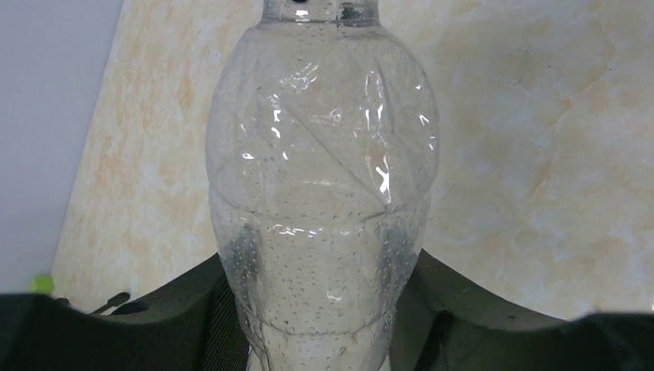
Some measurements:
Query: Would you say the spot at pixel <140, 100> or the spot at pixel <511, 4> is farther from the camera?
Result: The spot at pixel <140, 100>
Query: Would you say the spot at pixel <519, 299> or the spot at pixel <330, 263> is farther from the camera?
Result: The spot at pixel <519, 299>
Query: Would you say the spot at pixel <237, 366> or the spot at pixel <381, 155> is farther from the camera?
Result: The spot at pixel <237, 366>
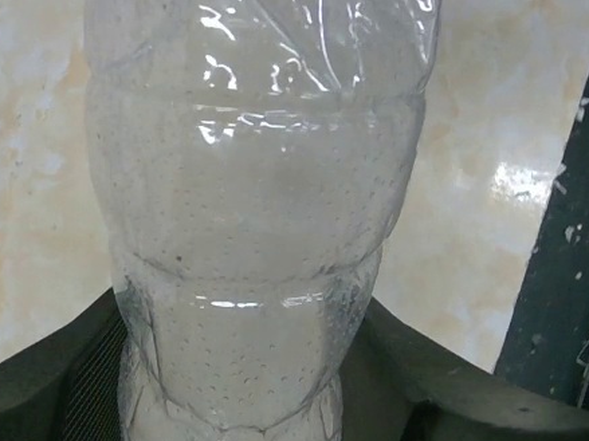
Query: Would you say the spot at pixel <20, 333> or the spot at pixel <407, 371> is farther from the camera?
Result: The spot at pixel <20, 333>
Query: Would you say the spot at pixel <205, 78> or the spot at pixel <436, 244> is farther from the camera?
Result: The spot at pixel <436, 244>
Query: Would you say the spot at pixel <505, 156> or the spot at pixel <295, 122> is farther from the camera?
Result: The spot at pixel <505, 156>
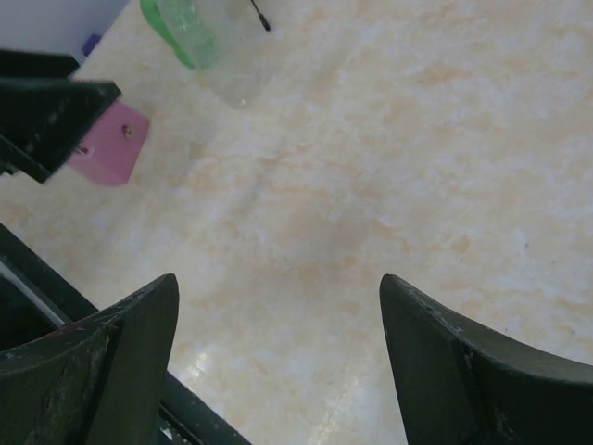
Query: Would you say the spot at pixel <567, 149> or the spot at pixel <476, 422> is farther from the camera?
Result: The spot at pixel <567, 149>
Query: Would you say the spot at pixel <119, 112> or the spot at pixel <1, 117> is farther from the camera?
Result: The spot at pixel <119, 112>
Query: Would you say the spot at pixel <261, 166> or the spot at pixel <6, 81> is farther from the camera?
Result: The spot at pixel <261, 166>
